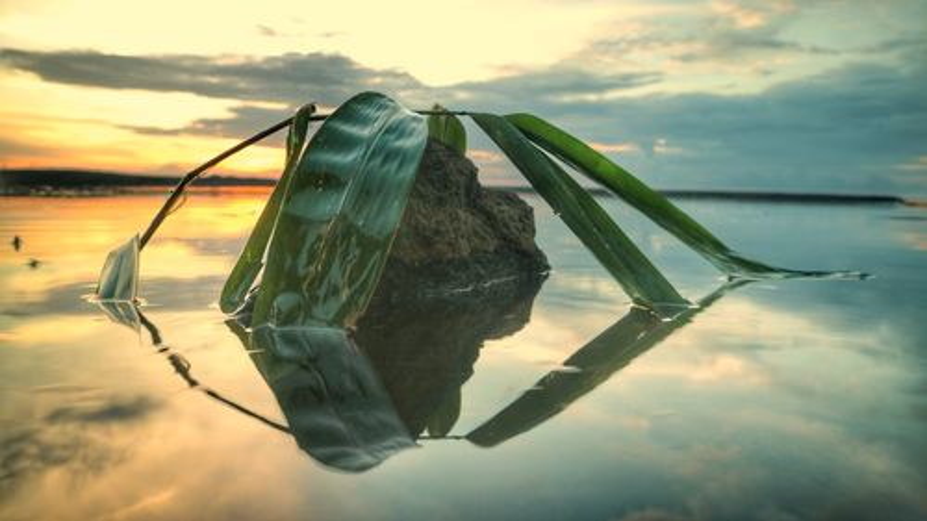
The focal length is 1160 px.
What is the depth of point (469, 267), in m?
1.014
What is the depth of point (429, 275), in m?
0.976
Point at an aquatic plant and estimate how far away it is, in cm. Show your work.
Position in the image: (369, 204)
Endpoints: (108, 260), (803, 271)
Span in the image = sqrt((803 - 108)^2 + (271 - 260)^2) = 695 px
Real span ≈ 43.9 cm
Depth = focal length * real span / span in the image = 1160 * 43.9 / 695 = 73.3 cm
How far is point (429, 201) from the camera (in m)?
1.021
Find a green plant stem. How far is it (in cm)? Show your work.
Position in the image: (228, 154)
Endpoints: (139, 240), (466, 114)
Span in the image = sqrt((466 - 139)^2 + (240 - 114)^2) = 350 px
Real span ≈ 26.3 cm
Depth = focal length * real span / span in the image = 1160 * 26.3 / 350 = 87.2 cm
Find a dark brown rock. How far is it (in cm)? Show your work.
Position in the image: (458, 234)
Endpoints: (392, 249), (533, 219)
Span in the image = sqrt((533 - 392)^2 + (249 - 219)^2) = 144 px
Real span ≈ 12.8 cm
Depth = focal length * real span / span in the image = 1160 * 12.8 / 144 = 103.1 cm
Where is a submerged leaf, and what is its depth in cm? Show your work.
Position in the image: (640, 199)
Endpoints: (507, 117), (825, 273)
Span in the image = sqrt((825 - 507)^2 + (273 - 117)^2) = 354 px
Real span ≈ 27.2 cm
Depth = focal length * real span / span in the image = 1160 * 27.2 / 354 = 89.1 cm
